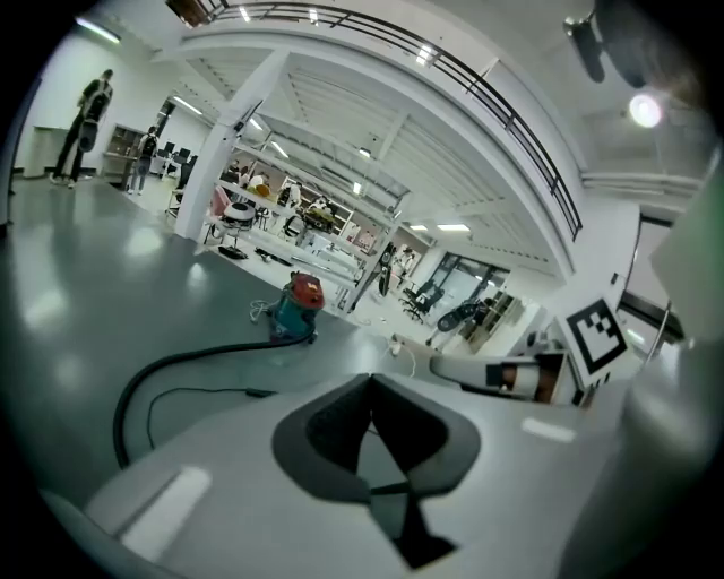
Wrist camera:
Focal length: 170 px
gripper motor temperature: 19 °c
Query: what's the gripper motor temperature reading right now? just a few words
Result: 19 °c
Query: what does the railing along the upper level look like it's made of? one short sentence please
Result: it looks like it's made of dark painted metal.
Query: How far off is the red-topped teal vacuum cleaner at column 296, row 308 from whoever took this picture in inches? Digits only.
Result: 42.0
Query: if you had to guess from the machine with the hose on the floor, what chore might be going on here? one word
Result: vacuuming
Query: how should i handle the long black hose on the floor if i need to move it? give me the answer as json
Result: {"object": "black hose", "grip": "hold it gently around the middle", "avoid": "kinking it or yanking on the end", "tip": "keep it clear of the thin black cable nearby"}
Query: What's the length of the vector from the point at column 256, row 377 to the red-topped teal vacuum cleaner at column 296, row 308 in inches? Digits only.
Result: 19.0
